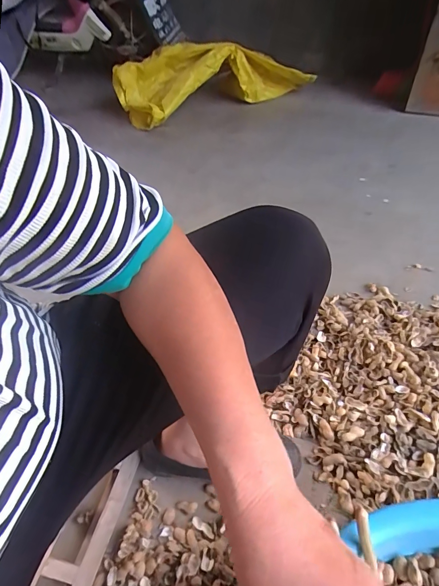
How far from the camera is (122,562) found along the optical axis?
0.49 m

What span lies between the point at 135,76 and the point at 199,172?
2.165 ft

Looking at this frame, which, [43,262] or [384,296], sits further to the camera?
[384,296]

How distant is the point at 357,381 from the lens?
637mm

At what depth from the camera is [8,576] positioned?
0.904 feet

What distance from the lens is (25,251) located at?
0.21m

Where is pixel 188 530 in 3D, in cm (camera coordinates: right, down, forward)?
(-4.6, 35.7, 52.0)

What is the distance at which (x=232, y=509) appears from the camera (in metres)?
0.19

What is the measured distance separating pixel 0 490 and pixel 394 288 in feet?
2.71

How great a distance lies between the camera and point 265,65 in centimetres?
151.8

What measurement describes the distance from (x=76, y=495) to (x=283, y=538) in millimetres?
225

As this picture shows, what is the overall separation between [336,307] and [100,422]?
0.58 meters

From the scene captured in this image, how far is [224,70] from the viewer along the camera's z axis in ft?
5.32

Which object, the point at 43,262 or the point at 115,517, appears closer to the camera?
the point at 43,262

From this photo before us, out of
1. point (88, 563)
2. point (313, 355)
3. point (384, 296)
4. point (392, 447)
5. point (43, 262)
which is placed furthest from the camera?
point (384, 296)

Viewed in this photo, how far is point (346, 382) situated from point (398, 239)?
18.29 inches

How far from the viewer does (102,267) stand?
0.25 meters

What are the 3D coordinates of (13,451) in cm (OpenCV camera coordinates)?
(-12.3, 9.4, 20.6)

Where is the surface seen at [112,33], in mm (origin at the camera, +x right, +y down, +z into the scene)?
(-531, -1283, 1713)

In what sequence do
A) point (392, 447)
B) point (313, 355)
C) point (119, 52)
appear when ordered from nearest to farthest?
1. point (392, 447)
2. point (313, 355)
3. point (119, 52)

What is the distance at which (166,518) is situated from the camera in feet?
1.76

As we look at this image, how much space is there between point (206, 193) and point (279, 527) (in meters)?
1.21
